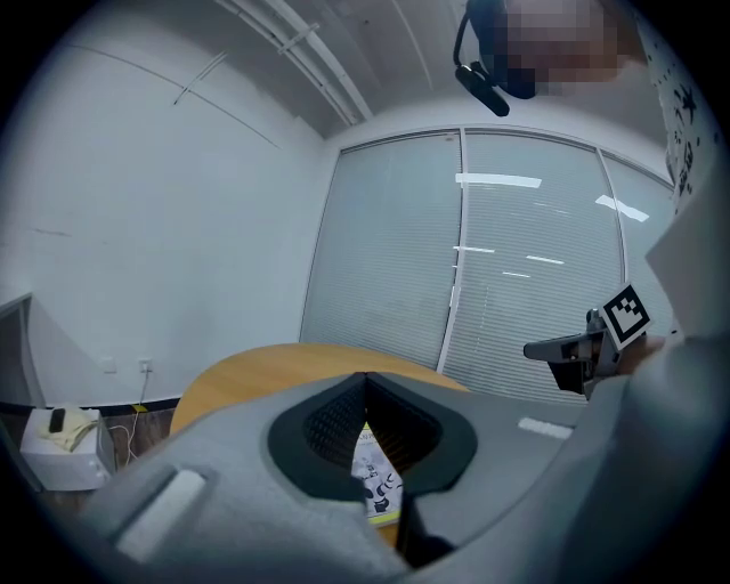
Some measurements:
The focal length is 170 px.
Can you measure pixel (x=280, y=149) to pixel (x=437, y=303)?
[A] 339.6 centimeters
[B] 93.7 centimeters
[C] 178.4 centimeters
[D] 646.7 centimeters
[C]
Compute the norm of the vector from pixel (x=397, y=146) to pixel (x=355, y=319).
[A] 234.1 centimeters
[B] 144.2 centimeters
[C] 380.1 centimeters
[B]
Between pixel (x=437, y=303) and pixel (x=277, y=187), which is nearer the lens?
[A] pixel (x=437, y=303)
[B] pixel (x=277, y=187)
[A]
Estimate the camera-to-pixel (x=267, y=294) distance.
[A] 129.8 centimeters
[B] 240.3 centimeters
[A]
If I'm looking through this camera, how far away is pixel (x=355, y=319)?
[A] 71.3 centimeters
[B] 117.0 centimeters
[B]
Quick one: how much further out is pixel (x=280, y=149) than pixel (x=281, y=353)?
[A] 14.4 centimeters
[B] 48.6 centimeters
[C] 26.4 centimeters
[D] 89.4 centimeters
[B]
